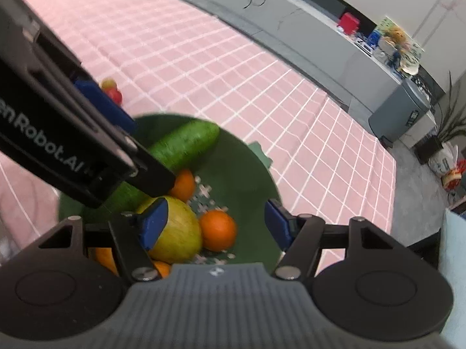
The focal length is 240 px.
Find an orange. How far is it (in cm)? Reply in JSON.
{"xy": [219, 230], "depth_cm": 22.2}
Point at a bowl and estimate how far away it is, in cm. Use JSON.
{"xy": [247, 174], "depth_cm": 24.8}
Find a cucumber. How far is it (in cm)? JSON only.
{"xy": [185, 144], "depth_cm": 21.5}
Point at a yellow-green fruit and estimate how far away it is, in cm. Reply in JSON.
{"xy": [177, 232], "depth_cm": 19.1}
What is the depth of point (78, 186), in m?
0.07
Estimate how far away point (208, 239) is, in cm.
22.1
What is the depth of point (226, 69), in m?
0.45
